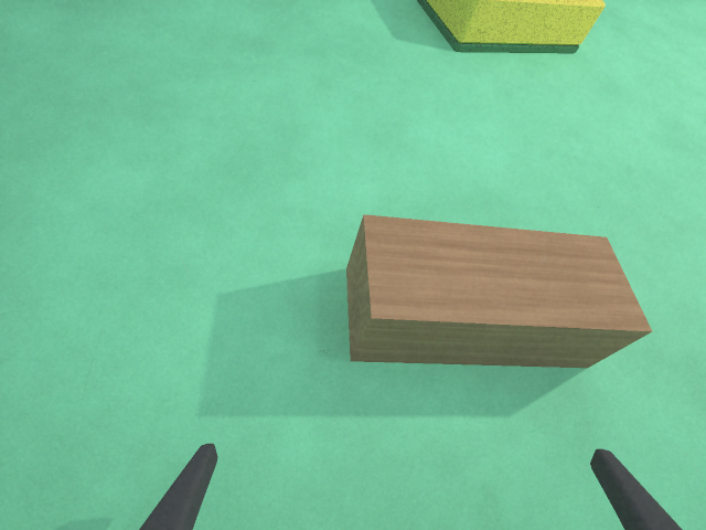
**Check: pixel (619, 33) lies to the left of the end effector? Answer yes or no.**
No

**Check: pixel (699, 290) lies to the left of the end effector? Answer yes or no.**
No

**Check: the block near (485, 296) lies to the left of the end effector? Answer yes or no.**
No

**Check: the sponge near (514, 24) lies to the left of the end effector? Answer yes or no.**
No

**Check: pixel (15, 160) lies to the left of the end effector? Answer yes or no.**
Yes

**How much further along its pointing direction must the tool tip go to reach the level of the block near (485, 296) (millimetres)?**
Approximately 45 millimetres.

